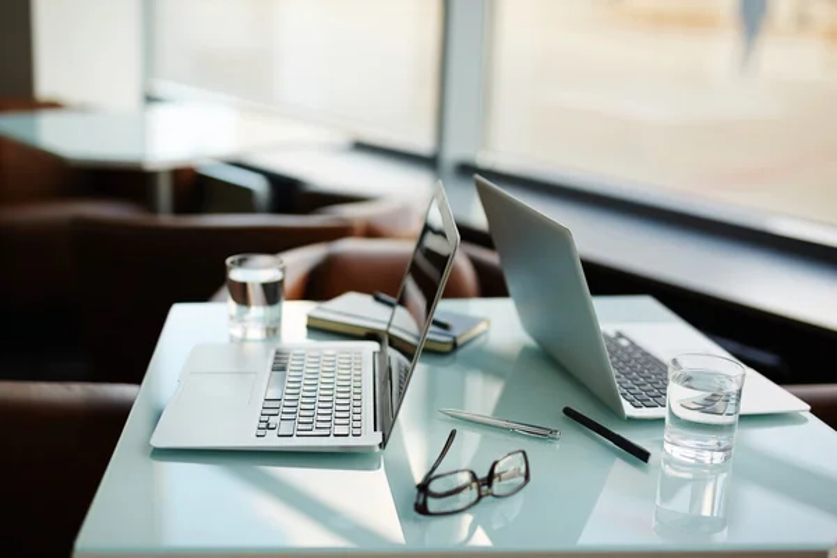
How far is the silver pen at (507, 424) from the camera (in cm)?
134.7
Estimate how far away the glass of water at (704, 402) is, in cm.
125.0
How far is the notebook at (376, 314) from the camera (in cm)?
173.0
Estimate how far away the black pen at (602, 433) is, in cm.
130.6
